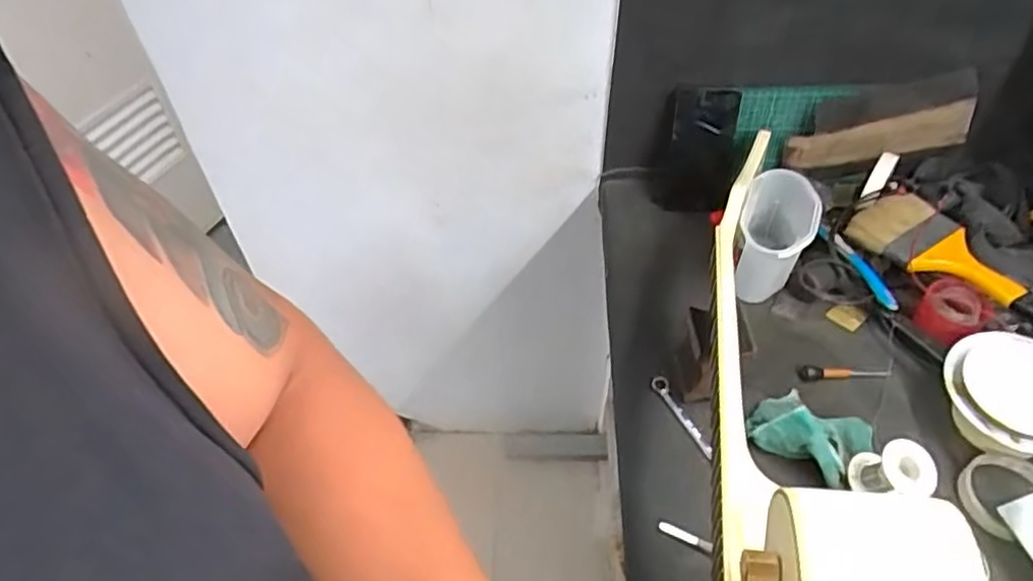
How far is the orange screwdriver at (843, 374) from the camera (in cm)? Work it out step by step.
Edge pixels: (796, 373), (890, 373)
Real size across the view ≈ 10.4 cm
Apparent size = 890 - 796 = 94 px
Focal length ≈ 690 px
Depth = focal length · real size / apparent size = 690 · 10.4 / 94 = 76.3 cm
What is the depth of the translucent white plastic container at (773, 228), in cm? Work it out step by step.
Edge pixels: (795, 171), (753, 303)
Real size across the view ≈ 16.7 cm
Apparent size = √((795 - 753)² + (303 - 171)²) = 139 px
Depth = focal length · real size / apparent size = 690 · 16.7 / 139 = 82.9 cm
